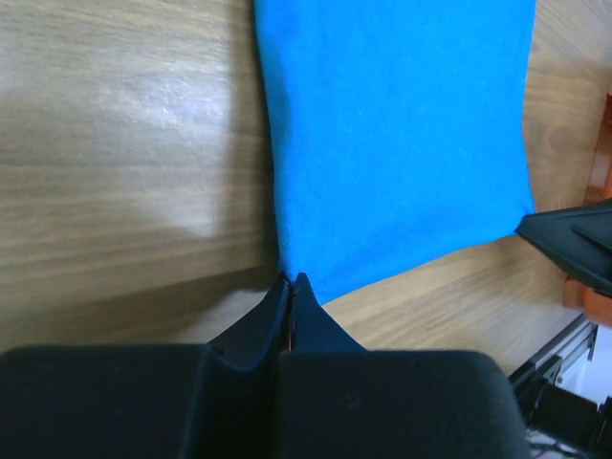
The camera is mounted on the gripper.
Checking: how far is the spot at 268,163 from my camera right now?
0.150 m

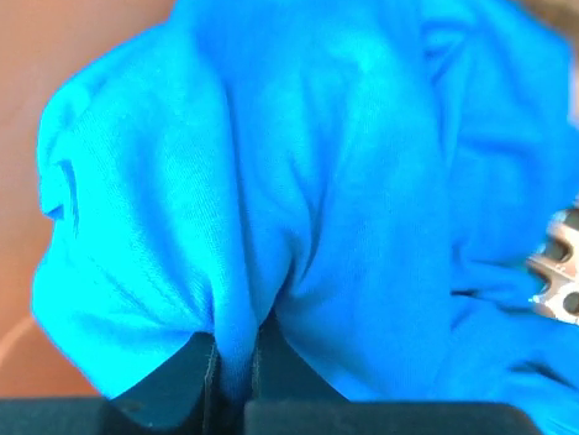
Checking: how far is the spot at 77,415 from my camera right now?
0.033 m

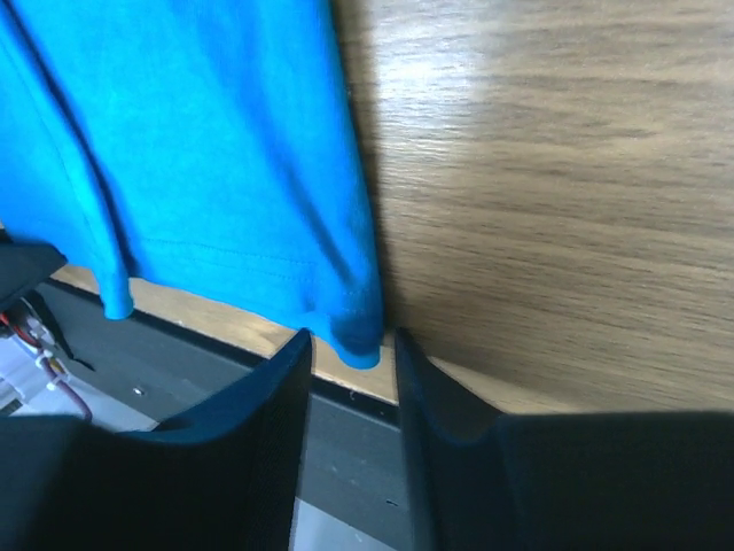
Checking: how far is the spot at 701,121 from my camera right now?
0.076 m

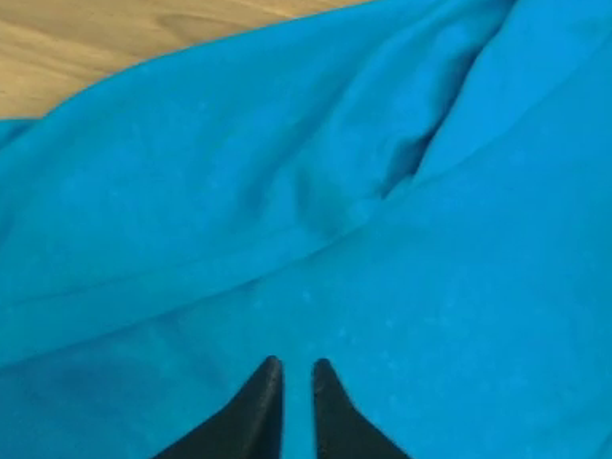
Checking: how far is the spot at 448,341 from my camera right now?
0.251 m

